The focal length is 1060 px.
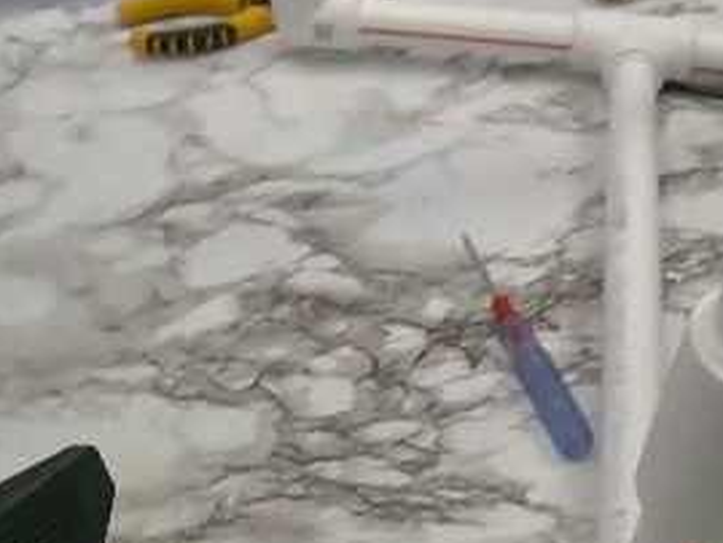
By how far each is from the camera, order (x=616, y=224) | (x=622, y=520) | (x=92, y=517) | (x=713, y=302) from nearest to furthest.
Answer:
(x=92, y=517) → (x=713, y=302) → (x=622, y=520) → (x=616, y=224)

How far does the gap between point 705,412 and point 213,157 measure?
38.0cm

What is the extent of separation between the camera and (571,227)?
0.508 m

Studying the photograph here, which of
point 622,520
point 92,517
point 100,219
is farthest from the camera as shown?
point 100,219

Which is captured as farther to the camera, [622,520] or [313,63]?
[313,63]

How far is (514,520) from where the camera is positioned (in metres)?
0.387

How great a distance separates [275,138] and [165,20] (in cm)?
13.5

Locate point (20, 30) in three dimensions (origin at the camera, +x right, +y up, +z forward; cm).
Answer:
(-19.9, 14.1, 65.4)

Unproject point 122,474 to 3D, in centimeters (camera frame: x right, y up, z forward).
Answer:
(-9.1, -7.8, 41.1)

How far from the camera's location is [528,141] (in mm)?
559

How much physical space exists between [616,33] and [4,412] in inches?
14.46

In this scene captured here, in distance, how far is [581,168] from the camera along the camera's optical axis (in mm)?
542

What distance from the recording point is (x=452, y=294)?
477 mm

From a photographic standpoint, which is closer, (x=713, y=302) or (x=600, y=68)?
(x=713, y=302)

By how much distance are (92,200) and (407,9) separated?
20.6 centimetres

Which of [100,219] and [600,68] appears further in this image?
[600,68]

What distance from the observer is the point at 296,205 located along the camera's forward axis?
1.729 ft

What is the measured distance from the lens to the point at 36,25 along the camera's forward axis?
0.659 metres

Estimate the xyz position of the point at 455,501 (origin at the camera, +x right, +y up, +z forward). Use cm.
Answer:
(3.6, -8.7, 39.5)

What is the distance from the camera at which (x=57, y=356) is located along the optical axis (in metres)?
0.459

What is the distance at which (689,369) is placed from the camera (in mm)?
218

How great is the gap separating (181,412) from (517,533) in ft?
0.475

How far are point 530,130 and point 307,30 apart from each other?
13.6cm
